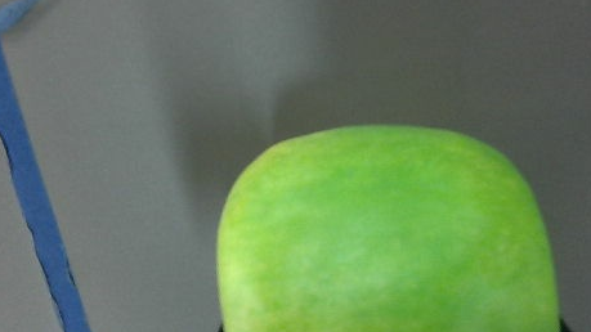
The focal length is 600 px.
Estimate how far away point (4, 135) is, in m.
0.182
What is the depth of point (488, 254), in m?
0.118
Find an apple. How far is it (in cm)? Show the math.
Location: (386, 273)
Edges: (219, 276), (554, 276)
Apparent size = 554 - 219 = 335 px
True size ≈ 7.0 cm
Distance from the camera = focal length × true size / apparent size = 600 × 7.0 / 335 = 12.5 cm
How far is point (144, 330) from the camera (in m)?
0.196
